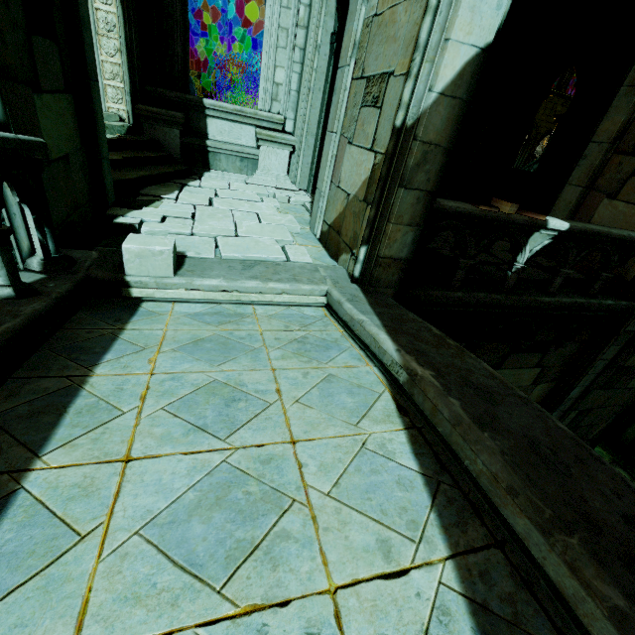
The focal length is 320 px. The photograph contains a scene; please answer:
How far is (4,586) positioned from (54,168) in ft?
12.7

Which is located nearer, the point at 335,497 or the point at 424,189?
the point at 335,497

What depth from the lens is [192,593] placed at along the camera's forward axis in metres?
1.24

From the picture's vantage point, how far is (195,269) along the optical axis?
3.80 meters

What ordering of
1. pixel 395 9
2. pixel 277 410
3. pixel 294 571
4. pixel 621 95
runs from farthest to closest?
pixel 621 95, pixel 395 9, pixel 277 410, pixel 294 571

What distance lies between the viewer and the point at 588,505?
1.53m

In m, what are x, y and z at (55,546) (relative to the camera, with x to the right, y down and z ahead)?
(-1.08, 0.94, 1.30)

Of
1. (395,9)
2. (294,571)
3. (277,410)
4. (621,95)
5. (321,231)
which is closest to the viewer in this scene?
(294,571)

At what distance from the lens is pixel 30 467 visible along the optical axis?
1576 millimetres

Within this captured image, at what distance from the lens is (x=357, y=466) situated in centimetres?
190

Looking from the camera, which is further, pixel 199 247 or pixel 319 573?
pixel 199 247

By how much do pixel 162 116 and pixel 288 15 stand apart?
3619 millimetres

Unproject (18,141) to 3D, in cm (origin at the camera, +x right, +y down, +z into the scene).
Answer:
(-215, -127, 229)

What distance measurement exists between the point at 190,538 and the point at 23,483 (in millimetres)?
859

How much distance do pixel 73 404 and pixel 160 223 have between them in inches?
130

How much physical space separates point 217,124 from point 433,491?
8.72 meters

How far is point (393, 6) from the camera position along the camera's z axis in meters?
3.57

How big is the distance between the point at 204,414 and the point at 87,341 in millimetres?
1398

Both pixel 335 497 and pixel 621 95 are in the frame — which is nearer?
pixel 335 497

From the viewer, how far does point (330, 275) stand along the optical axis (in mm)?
4410

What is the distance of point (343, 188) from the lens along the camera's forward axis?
15.9ft

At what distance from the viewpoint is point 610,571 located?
127cm

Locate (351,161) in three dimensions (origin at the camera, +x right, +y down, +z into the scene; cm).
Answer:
(49, -225, 457)
